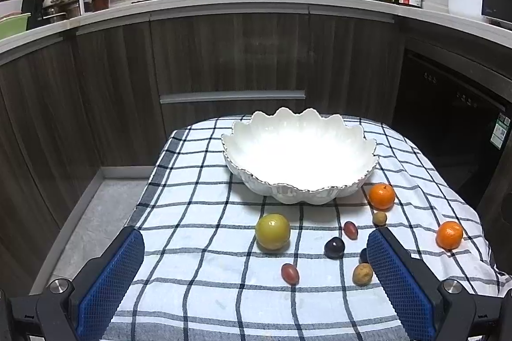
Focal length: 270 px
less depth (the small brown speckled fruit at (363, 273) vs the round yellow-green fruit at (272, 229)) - the small brown speckled fruit
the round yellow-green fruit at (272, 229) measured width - 4 centimetres
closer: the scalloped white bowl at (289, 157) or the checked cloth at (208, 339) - the checked cloth
